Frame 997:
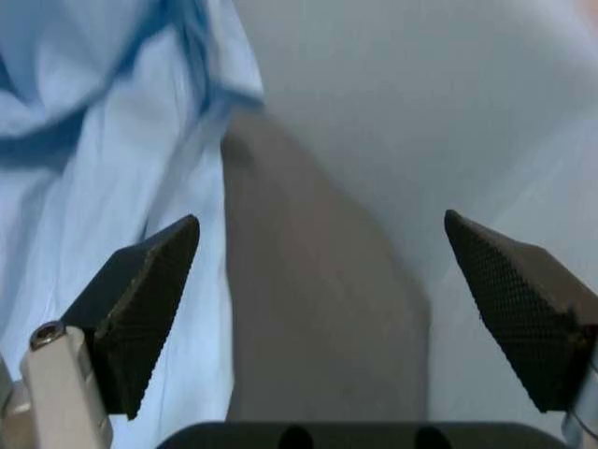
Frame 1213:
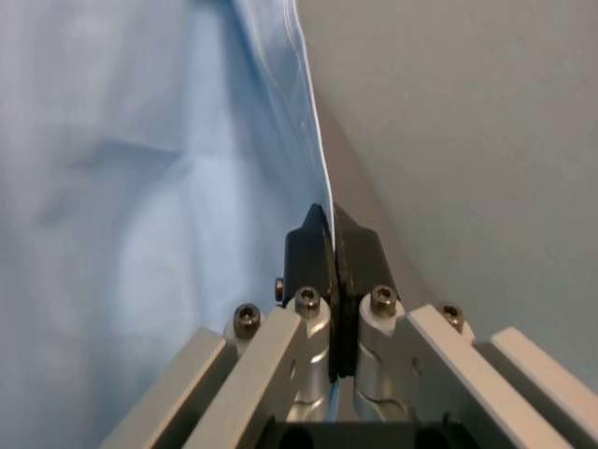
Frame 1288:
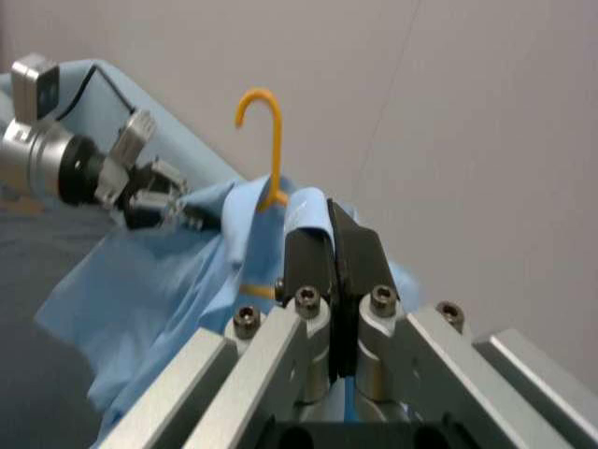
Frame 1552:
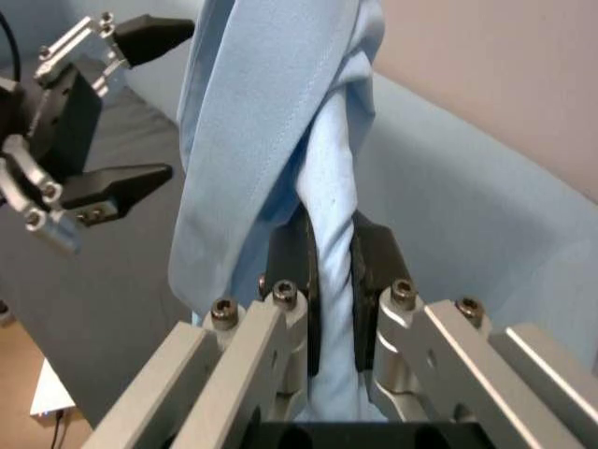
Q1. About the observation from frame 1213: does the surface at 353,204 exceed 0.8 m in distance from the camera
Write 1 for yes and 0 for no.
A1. 0

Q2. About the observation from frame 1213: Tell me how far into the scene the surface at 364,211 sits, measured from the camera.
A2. 0.411 m

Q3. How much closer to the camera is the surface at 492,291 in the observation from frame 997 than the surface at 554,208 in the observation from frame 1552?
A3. 0.479 m

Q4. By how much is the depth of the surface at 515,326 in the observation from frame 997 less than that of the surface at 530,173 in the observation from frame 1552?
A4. 0.500 m

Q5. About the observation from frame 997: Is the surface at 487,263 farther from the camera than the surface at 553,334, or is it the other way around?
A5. the surface at 487,263

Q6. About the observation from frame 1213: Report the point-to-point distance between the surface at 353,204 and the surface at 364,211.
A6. 0.016 m

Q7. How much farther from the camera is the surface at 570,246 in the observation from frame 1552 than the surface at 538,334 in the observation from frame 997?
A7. 0.491 m

